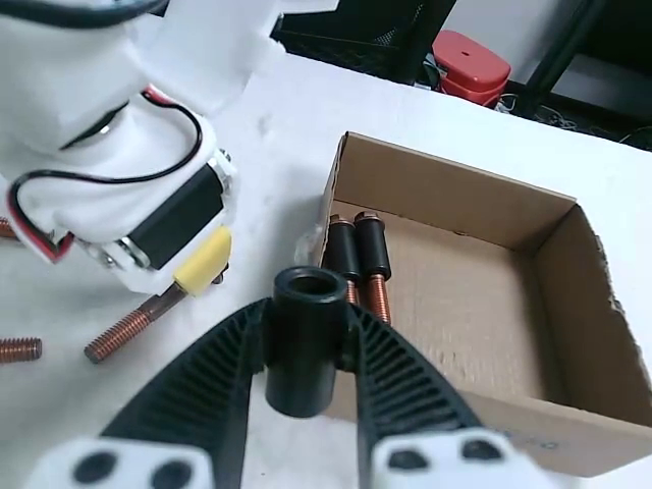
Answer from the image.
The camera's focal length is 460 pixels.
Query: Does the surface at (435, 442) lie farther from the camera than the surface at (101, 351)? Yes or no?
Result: No
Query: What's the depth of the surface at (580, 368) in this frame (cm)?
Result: Estimated at 23.4 centimeters.
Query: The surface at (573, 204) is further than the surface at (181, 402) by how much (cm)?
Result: Around 17.9 centimeters, I think.
